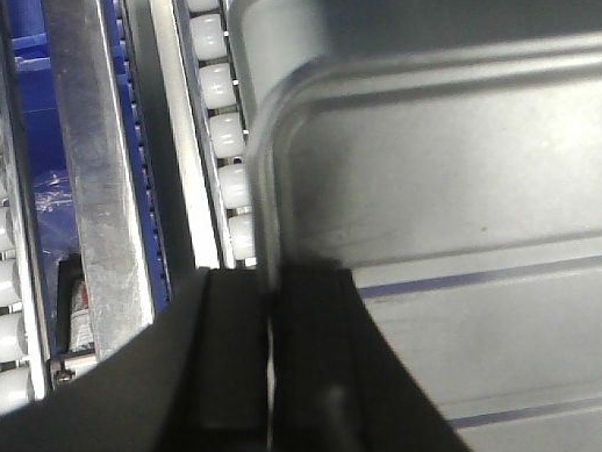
### Compute the norm of the vector from the silver tray at (460,235) to the spot at (444,153).
2.0 centimeters

### What's the distance to the silver tray at (460,235) from the camera position?
13.3 centimeters

### please estimate depth for the spot at (444,153)
12.5 centimeters

### am i right that the spot at (159,401) is further from camera than the spot at (14,149)
nope

